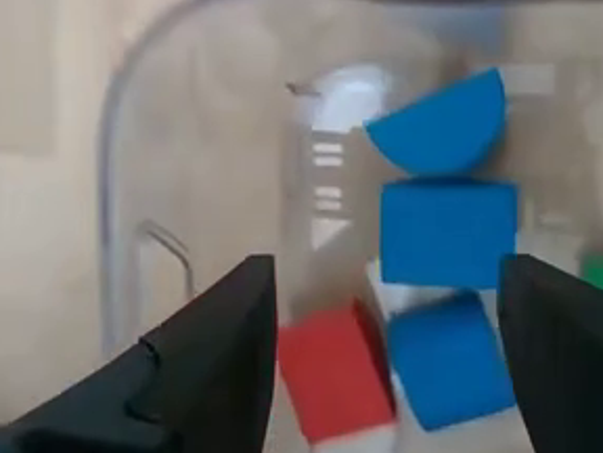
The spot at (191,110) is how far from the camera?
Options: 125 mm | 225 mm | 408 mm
225 mm
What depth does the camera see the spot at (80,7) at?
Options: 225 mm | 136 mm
225 mm
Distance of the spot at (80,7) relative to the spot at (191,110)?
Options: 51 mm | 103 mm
51 mm
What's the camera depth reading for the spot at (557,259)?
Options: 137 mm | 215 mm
215 mm
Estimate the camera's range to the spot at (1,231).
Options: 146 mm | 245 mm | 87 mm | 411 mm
245 mm
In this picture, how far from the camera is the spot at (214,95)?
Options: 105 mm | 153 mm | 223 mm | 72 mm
223 mm
